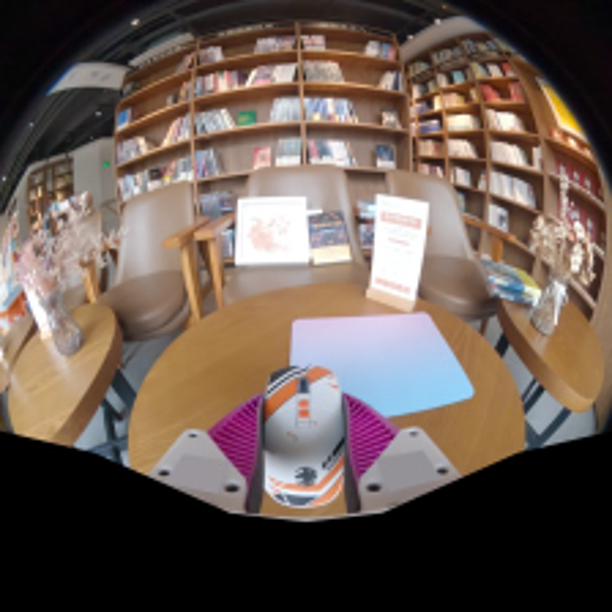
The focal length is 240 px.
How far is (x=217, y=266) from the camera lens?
2.592 feet

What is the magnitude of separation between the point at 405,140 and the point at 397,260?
1806 mm

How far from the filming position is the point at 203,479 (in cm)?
6.2

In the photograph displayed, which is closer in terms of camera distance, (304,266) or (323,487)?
(323,487)

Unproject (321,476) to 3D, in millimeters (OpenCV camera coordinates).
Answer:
(9, 101, 114)

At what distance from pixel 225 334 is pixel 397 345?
28.9 cm

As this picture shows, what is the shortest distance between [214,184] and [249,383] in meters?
2.018

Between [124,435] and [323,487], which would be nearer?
[323,487]

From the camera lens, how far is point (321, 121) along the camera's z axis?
136.6 cm

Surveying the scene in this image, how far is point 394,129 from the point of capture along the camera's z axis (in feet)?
4.662

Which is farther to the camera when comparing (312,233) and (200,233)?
(312,233)

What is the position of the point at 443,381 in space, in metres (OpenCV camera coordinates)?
(0.196, 0.108, 0.287)

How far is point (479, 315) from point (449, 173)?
2.635 meters

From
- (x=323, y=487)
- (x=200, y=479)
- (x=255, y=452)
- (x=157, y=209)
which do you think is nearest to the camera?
(x=200, y=479)

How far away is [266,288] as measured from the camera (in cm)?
74.9

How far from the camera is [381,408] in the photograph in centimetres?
26.4

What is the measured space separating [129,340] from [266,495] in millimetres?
738

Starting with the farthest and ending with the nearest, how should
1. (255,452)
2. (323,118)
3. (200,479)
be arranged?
(323,118) → (255,452) → (200,479)

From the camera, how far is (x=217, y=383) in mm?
306

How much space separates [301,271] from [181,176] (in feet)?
4.993

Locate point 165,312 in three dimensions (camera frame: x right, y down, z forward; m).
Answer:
(-0.460, 0.025, 0.684)

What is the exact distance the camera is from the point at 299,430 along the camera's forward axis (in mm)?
118

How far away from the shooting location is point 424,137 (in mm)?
2547
